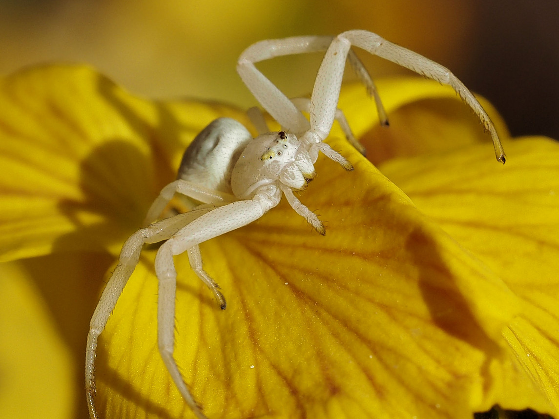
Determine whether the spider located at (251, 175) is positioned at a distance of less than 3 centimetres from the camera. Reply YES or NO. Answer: NO
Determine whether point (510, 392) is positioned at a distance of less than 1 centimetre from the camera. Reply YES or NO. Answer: NO
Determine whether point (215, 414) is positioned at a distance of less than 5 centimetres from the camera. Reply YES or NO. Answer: YES
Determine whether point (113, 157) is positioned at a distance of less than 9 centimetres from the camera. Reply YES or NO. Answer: YES
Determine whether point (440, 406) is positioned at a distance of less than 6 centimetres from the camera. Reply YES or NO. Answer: YES
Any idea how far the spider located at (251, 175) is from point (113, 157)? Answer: about 0.3 inches
